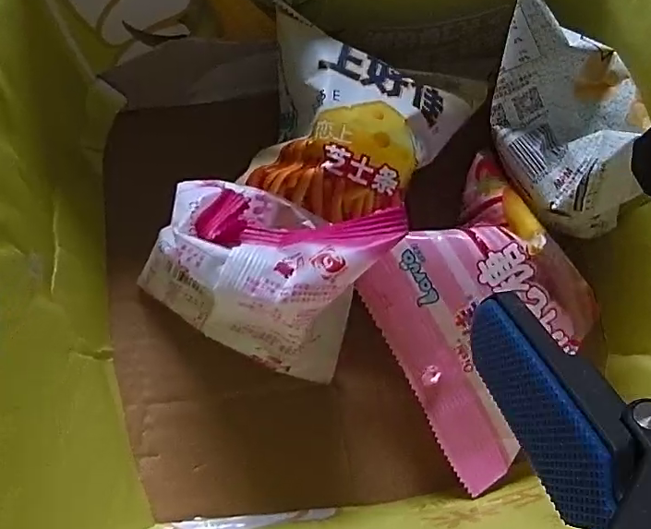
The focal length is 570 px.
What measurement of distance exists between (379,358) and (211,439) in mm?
86

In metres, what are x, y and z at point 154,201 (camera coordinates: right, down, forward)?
(-0.086, -0.031, 0.277)

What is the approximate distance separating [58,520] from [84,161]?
0.18 meters

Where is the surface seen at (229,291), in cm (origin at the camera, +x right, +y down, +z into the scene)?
(-3.2, 0.9, 19.2)

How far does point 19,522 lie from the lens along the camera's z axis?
13.8cm

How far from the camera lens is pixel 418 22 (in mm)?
277

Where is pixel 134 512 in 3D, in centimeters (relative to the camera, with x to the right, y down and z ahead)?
(-7.4, 10.9, 21.6)

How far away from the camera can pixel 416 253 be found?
0.742 ft

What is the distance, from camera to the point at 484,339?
0.11 metres

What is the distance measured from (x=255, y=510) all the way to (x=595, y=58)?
0.831 ft

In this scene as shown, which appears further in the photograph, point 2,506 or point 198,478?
point 198,478

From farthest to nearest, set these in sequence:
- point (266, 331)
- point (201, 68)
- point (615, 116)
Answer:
point (201, 68), point (615, 116), point (266, 331)

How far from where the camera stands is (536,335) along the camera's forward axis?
9.8 cm

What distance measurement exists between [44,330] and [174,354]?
7.1 centimetres

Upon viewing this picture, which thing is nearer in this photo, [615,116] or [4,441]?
[4,441]

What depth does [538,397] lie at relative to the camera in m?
0.09

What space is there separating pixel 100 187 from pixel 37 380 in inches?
4.98

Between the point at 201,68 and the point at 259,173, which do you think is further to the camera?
the point at 201,68

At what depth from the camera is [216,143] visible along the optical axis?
29.1 centimetres

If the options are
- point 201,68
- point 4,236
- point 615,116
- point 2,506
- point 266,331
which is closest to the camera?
point 2,506

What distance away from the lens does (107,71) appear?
0.877ft

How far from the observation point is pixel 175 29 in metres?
0.25

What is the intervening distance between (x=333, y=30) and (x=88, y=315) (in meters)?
0.18
